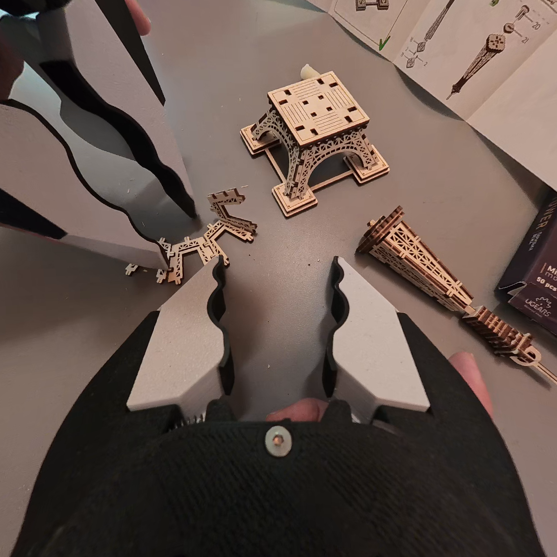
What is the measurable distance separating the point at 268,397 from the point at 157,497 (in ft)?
0.317

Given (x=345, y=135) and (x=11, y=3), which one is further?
(x=345, y=135)

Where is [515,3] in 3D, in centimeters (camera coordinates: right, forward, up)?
(14.5, 14.3, 16.9)

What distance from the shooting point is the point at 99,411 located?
58mm

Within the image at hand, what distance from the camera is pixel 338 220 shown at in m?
0.162

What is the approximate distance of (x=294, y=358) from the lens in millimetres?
138

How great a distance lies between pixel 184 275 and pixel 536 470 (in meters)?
0.220

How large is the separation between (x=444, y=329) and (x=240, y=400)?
0.127 metres

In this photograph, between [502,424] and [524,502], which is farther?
[502,424]

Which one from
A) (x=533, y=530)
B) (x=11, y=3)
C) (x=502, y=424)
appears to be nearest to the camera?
(x=533, y=530)

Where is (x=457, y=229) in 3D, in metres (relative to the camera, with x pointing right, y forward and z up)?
(0.119, 0.156, 0.033)

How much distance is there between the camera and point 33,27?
79 millimetres

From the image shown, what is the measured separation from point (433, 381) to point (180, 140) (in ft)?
0.724

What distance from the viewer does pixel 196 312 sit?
0.089m

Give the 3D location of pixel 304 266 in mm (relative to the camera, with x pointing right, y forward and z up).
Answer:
(17, 154, 8)

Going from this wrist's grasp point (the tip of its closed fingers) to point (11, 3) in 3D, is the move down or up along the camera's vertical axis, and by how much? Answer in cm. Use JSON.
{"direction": "up", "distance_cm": 6.6}

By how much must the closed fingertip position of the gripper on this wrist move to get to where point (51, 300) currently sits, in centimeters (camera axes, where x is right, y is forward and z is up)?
(-14.9, 0.1, -2.9)

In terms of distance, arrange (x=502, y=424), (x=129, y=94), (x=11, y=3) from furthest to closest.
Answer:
(x=502, y=424), (x=129, y=94), (x=11, y=3)

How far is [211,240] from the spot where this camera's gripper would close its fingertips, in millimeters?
48

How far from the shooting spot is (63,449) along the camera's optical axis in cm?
5.2

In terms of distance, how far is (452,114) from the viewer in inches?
7.19

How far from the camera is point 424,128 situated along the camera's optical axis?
0.180m

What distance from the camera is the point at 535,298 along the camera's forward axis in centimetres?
12.6

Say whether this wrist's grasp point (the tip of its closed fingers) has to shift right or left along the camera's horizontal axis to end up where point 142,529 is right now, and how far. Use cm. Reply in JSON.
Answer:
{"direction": "left", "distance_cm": 2.3}

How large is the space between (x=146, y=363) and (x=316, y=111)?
0.521ft

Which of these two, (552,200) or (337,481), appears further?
(552,200)
